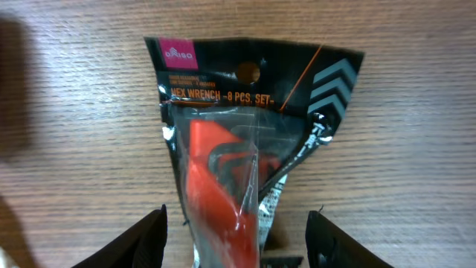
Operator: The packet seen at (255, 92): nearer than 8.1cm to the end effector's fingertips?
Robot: Yes
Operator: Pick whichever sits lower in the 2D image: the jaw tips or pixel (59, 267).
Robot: Pixel (59, 267)
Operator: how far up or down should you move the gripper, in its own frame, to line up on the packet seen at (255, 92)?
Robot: 4.4cm up
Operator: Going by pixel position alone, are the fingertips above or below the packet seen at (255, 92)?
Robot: Below
